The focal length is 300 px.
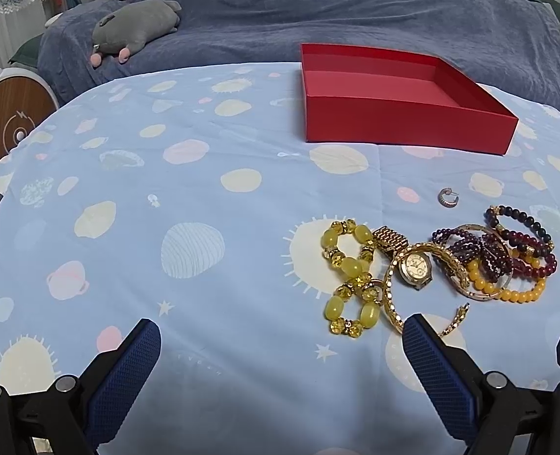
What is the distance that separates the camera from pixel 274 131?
0.987 ft

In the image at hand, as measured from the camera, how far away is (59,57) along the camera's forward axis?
80.2cm

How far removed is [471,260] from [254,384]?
15.7 centimetres

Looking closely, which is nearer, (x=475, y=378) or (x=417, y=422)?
(x=475, y=378)

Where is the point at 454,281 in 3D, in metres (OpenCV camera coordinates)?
(0.111, 0.034, 0.167)

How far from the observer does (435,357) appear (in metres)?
0.080

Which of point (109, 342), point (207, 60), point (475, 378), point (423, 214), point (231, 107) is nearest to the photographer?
point (475, 378)

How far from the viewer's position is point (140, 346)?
0.091 meters

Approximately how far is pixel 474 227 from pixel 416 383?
0.412 feet

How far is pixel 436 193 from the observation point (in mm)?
228

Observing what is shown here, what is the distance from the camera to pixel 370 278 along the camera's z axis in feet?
0.564

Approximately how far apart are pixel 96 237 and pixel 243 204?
12.1cm

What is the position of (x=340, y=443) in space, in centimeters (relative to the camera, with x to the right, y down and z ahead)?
(2.8, 9.9, 11.1)

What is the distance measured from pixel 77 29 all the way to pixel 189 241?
124.7cm

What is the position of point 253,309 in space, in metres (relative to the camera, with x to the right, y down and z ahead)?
(-0.015, 0.046, 0.164)

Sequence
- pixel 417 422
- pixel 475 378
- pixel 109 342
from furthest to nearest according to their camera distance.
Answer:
pixel 109 342 > pixel 417 422 > pixel 475 378

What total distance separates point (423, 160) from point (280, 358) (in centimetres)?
22.2

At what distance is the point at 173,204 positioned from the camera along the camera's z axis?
9.01 inches

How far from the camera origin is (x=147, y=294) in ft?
0.562

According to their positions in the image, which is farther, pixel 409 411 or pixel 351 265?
pixel 351 265

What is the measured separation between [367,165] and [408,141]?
63mm

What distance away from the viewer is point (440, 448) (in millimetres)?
101

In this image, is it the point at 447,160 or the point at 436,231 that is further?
the point at 447,160
